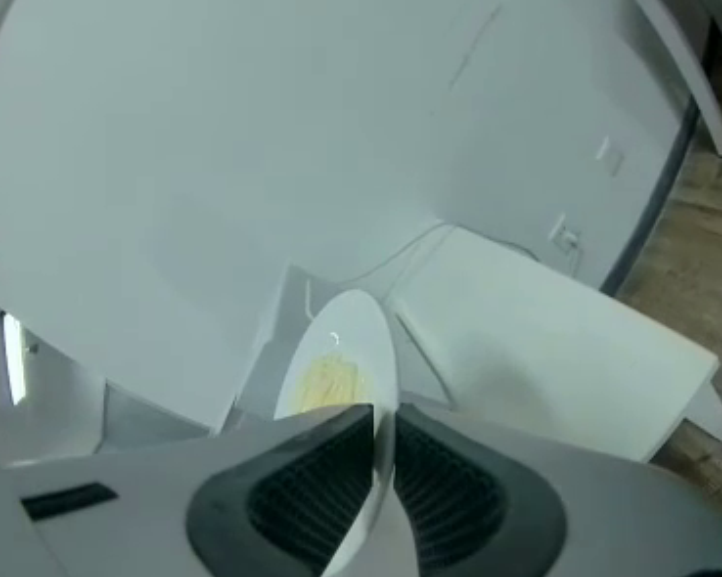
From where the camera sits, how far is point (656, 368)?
17.9 cm

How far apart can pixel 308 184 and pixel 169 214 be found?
13.13 inches

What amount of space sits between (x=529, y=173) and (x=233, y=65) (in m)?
0.77

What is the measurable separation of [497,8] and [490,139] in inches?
13.61

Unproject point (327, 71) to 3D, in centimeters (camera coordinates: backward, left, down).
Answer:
(-54.2, 7.9, -46.2)

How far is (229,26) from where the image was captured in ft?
1.56

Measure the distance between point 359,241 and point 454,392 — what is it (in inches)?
16.63

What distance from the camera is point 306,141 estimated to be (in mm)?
598

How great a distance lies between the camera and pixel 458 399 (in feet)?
1.26

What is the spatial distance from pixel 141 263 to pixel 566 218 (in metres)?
1.17

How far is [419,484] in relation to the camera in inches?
3.64

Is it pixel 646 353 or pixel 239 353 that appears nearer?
pixel 646 353

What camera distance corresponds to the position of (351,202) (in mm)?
662

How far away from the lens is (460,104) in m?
0.60

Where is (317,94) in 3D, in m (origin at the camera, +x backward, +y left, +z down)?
(-0.560, 0.099, -0.412)

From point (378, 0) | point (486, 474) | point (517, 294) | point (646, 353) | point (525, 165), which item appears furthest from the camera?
point (525, 165)

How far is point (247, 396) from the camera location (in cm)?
30.5

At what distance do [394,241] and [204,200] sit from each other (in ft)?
1.49

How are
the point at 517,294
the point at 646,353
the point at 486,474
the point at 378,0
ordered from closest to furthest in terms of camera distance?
the point at 486,474 → the point at 646,353 → the point at 517,294 → the point at 378,0

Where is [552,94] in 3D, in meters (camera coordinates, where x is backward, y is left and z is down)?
(-0.601, -0.506, -0.514)

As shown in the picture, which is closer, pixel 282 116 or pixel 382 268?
pixel 282 116

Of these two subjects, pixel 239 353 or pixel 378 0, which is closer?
pixel 378 0

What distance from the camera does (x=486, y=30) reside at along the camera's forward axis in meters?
0.53
